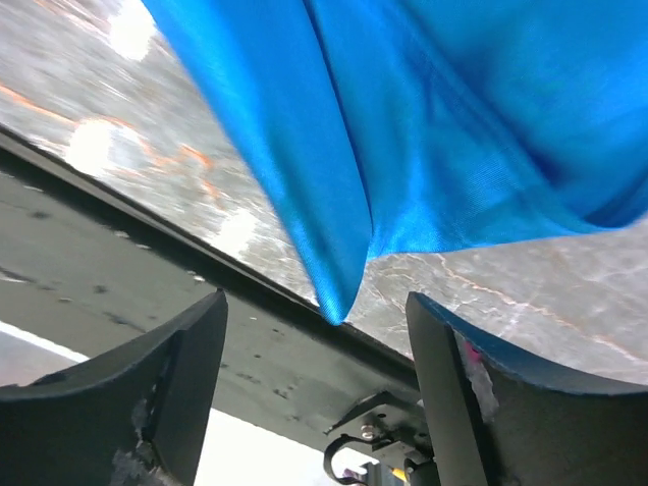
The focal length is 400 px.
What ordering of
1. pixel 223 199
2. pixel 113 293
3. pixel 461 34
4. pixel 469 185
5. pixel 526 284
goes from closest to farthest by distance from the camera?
pixel 461 34 < pixel 469 185 < pixel 223 199 < pixel 526 284 < pixel 113 293

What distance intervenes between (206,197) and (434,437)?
0.433 feet

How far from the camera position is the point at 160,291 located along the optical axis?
22.0 cm

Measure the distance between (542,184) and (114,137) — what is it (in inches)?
6.51

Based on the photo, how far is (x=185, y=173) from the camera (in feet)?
0.566

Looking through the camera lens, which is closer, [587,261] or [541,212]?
[541,212]

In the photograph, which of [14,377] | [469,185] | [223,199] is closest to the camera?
[469,185]

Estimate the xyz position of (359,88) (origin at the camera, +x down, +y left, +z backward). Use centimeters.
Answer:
(-5.7, -1.3, -14.6)

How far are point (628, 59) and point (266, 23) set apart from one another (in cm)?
12.2

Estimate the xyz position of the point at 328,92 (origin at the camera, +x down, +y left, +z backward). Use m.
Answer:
(-0.055, -0.002, -0.144)

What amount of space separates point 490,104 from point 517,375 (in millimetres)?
108

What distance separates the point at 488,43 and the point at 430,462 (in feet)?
0.933

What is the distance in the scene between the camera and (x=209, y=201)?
181 millimetres

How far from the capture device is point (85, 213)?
19.1cm

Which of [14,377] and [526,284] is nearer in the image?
[526,284]

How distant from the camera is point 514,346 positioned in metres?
0.092

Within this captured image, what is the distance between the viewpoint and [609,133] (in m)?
0.150

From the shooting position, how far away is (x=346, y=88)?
0.146m

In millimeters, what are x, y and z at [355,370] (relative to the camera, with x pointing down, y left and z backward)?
(82, -20, -256)

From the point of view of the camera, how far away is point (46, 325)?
0.786 feet

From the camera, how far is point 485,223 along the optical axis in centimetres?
15.5

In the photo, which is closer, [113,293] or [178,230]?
[178,230]

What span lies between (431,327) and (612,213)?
9.0cm
